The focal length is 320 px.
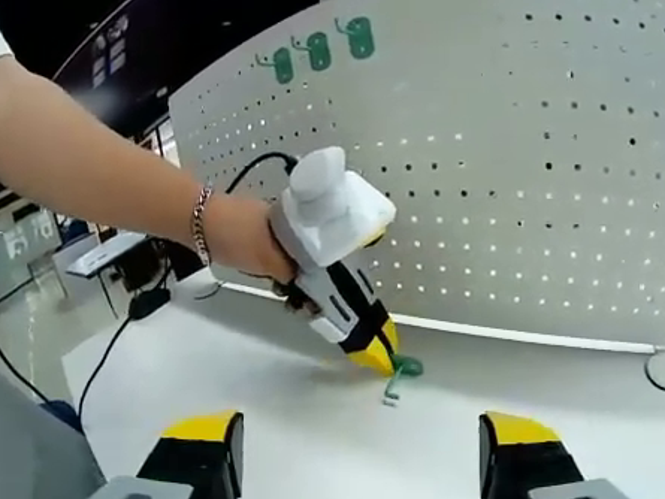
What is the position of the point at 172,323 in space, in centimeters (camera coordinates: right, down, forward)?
(-27.3, 12.0, 47.7)

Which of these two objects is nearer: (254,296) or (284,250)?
(284,250)

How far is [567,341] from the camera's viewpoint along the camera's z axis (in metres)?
0.24

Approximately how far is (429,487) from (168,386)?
0.31 m

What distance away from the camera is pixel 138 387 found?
323 mm

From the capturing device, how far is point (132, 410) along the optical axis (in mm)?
282

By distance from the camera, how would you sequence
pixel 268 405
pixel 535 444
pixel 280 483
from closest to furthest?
pixel 535 444, pixel 280 483, pixel 268 405

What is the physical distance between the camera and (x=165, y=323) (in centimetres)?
48.4

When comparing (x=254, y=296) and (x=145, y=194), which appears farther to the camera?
(x=254, y=296)

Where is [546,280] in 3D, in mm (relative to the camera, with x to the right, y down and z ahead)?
(196, 26, 243)

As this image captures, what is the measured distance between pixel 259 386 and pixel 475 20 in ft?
1.32

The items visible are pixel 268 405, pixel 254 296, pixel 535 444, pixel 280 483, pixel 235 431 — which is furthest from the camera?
pixel 254 296

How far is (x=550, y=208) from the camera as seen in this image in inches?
8.67

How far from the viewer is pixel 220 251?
0.805 feet

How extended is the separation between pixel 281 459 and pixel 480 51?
370 millimetres

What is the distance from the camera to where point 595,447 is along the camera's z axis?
0.14 m

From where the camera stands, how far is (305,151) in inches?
13.69

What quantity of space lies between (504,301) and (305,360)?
0.22m

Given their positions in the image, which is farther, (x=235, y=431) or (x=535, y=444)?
(x=235, y=431)

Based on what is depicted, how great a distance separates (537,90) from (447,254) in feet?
0.58

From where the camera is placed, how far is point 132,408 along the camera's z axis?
0.28 meters

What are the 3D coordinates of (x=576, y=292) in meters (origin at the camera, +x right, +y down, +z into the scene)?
(0.224, 0.036, 0.227)

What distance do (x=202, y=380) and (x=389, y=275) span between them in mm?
250
